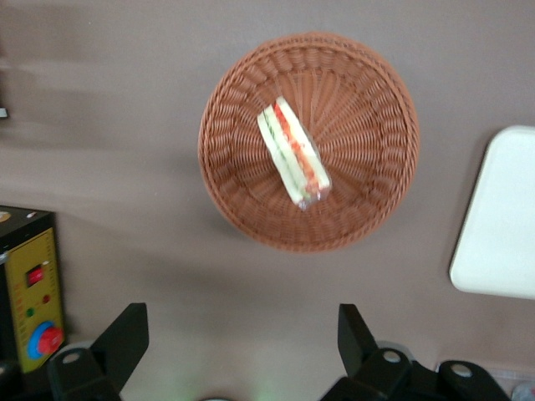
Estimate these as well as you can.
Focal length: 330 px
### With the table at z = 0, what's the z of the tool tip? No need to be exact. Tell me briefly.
The drop is 35cm.

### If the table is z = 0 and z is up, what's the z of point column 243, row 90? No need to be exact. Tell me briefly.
It's 3cm up.

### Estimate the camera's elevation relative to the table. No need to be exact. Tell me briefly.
The camera is at 49cm.

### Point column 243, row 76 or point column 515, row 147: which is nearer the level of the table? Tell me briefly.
It's point column 515, row 147.

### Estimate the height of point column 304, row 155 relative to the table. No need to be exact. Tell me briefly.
It's 10cm up.

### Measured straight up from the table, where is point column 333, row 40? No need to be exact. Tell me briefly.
It's 6cm up.

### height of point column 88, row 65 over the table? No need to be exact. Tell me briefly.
Its height is 0cm.

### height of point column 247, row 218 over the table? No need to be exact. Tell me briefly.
Its height is 4cm.

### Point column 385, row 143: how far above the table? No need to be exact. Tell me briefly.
It's 2cm up.

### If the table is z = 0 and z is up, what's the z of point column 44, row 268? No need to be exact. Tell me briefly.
It's 4cm up.

